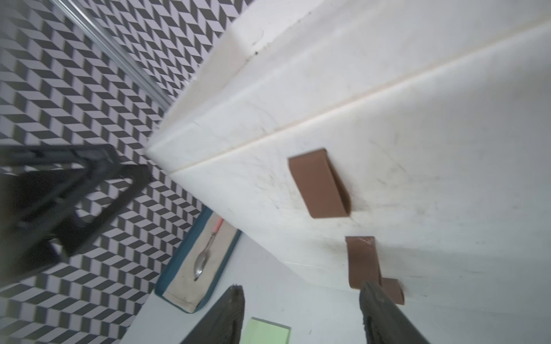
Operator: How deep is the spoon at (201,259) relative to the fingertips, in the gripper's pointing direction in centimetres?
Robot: 22.9
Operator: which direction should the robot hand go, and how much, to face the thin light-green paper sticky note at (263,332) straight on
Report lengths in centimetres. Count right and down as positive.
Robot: -3.3, +20.7
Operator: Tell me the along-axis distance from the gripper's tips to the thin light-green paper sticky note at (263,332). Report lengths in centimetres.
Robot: 8.4
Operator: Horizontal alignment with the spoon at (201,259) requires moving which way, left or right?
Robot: left
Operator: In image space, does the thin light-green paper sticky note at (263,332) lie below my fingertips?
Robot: yes
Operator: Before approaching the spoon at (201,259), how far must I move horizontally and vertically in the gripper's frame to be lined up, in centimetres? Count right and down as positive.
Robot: -17.9, +24.2
